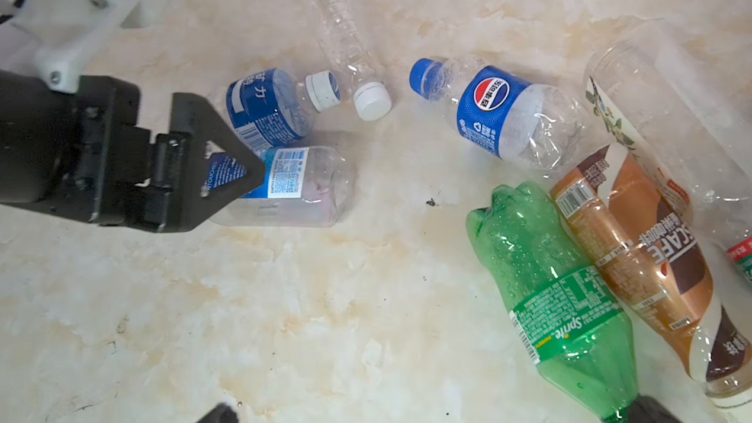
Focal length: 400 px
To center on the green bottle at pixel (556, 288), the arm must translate right.
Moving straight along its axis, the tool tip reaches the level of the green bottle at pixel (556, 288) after five inches.
